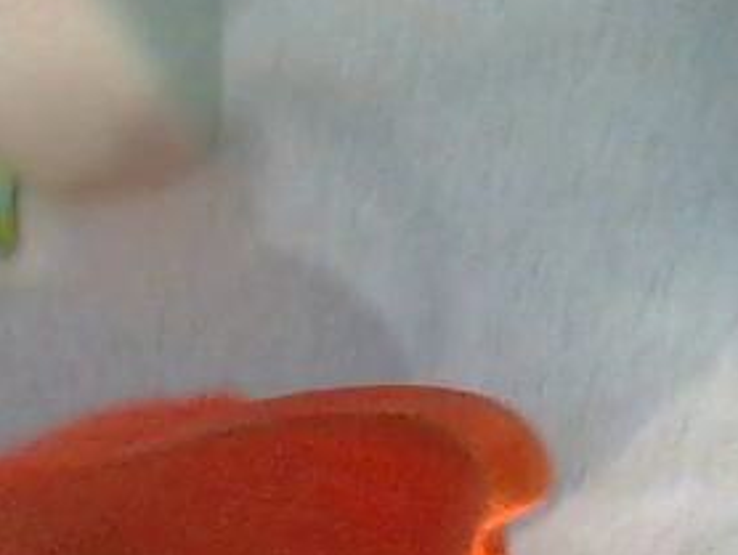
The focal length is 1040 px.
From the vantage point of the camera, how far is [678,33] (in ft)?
1.71

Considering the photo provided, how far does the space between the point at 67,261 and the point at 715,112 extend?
324 millimetres

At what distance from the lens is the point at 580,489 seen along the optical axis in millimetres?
429

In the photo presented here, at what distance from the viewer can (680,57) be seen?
1.691 ft

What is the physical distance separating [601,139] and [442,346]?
0.396ft

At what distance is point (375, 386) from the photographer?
18.06 inches

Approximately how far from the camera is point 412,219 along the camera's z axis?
1.674 ft

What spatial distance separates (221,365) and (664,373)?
19.8 cm

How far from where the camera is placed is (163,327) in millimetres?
517

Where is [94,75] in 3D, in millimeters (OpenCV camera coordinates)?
(-127, -93, 480)

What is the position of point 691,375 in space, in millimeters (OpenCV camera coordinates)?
(129, 41, 442)

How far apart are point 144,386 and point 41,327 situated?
77 mm

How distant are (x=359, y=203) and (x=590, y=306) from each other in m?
0.12

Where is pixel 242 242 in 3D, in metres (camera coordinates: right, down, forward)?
(-0.064, -0.017, 0.529)

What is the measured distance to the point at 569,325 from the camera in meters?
0.47

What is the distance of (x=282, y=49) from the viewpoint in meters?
0.58

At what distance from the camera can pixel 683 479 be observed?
1.385 ft
